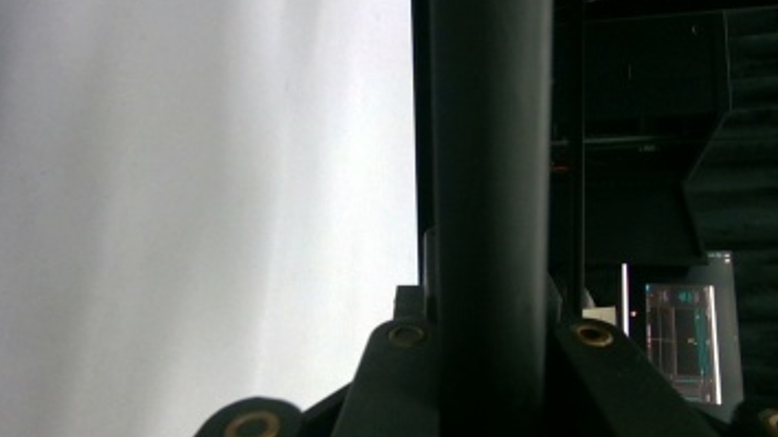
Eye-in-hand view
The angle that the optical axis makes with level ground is 24°.
